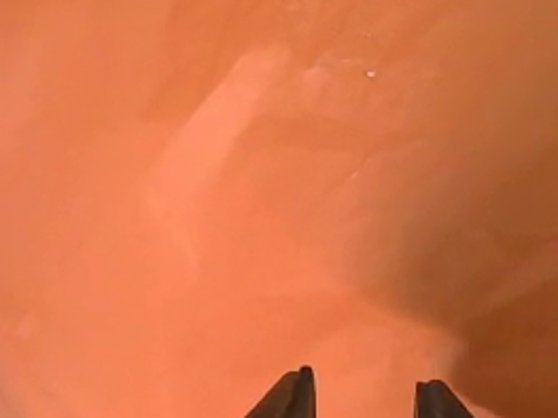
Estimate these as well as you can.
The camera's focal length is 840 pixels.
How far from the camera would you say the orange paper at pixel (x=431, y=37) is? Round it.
0.13 m.
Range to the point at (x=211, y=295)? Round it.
0.18 m.
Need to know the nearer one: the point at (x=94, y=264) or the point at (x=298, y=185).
The point at (x=298, y=185).
